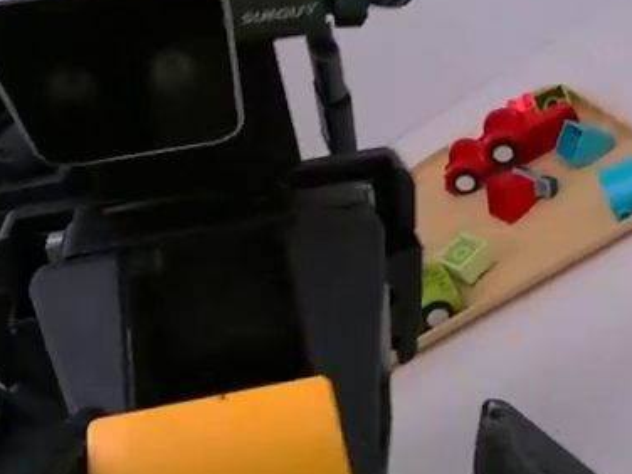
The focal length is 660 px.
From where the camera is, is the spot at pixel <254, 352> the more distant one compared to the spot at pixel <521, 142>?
No

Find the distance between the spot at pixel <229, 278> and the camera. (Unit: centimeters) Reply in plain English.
Estimated at 13.9 centimetres.

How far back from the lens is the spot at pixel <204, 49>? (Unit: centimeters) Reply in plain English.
Looks like 11.4 centimetres.

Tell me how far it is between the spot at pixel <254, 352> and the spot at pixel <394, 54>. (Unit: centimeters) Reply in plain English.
My estimate is 71.0 centimetres.

